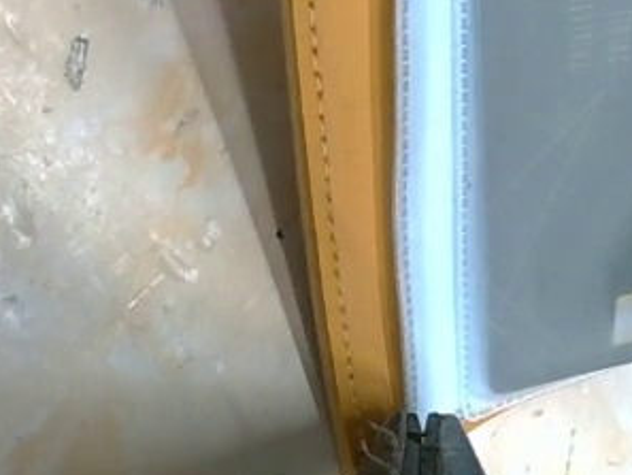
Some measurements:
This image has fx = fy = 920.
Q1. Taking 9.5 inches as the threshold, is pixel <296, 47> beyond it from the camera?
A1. Nope

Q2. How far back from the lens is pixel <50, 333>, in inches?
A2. 4.5 inches

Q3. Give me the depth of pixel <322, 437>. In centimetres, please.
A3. 14.3 centimetres

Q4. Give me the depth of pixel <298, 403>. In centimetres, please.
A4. 14.0 centimetres

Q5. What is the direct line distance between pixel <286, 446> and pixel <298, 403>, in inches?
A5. 0.3 inches

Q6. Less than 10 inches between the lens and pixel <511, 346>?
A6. Yep

